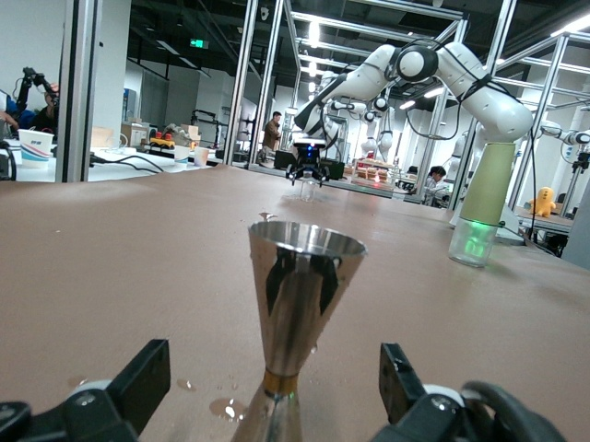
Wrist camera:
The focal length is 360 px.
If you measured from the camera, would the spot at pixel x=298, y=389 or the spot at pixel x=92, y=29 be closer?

The spot at pixel x=298, y=389.

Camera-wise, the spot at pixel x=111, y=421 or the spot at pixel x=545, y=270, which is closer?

The spot at pixel x=111, y=421.

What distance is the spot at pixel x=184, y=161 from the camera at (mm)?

1543 millimeters.

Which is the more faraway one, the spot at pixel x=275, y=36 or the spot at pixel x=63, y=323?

The spot at pixel x=275, y=36.

